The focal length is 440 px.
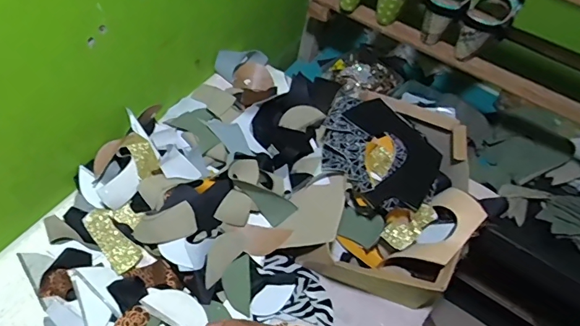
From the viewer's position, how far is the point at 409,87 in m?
1.178

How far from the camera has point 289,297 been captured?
2.319 feet

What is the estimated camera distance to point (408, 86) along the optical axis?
1.175 meters

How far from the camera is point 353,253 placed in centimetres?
75.5

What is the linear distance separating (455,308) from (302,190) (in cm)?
107.0

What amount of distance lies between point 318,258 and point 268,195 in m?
0.134

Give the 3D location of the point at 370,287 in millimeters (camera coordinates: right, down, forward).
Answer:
(128, 206, 740)

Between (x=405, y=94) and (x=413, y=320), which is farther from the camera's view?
(x=405, y=94)

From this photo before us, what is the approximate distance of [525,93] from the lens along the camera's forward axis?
93.1cm

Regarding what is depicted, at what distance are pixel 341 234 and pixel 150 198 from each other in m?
0.331

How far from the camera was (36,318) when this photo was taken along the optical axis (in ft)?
2.029

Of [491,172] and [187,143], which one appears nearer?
[187,143]

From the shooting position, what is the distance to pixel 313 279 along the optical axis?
2.431 feet

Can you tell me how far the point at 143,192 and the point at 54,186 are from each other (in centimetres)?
15.5

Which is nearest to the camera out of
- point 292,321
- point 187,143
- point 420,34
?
point 292,321

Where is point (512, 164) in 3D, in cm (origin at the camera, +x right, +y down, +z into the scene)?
(50.6, 0.6, 111.3)

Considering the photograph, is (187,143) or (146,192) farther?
(187,143)

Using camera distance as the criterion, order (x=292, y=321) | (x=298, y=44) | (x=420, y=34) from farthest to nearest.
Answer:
(x=298, y=44) > (x=420, y=34) > (x=292, y=321)

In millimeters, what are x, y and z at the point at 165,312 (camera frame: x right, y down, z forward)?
(-194, 231, 647)

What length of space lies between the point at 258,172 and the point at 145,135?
219 millimetres

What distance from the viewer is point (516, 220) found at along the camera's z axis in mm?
1036

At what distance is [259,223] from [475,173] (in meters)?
0.612

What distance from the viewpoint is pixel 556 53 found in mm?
1039
